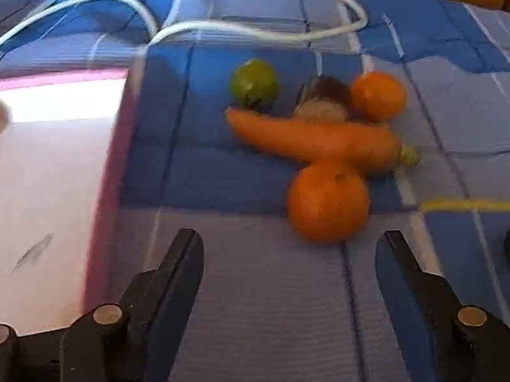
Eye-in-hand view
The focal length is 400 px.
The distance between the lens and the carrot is 215 mm.
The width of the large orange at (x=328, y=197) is 39 mm.
